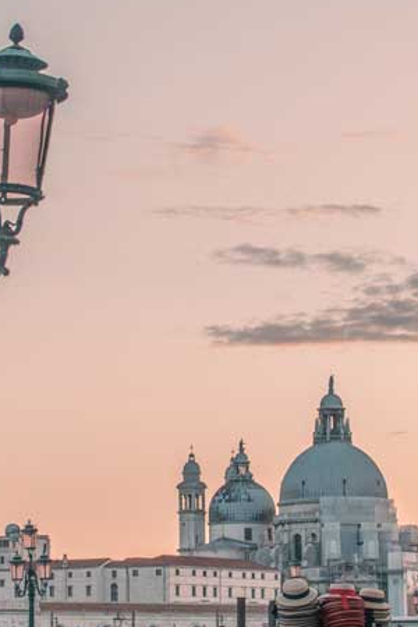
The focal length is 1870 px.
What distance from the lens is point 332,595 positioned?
38.4ft

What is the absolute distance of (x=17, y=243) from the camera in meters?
6.91

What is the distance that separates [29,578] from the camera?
37.5 metres

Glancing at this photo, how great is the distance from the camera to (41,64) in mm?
6893

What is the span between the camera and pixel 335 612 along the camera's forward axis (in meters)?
11.5

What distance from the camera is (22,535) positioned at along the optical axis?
4157 centimetres

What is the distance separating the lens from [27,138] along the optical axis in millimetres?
6898

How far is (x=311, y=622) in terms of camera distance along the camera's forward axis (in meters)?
11.5

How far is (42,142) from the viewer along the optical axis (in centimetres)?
692
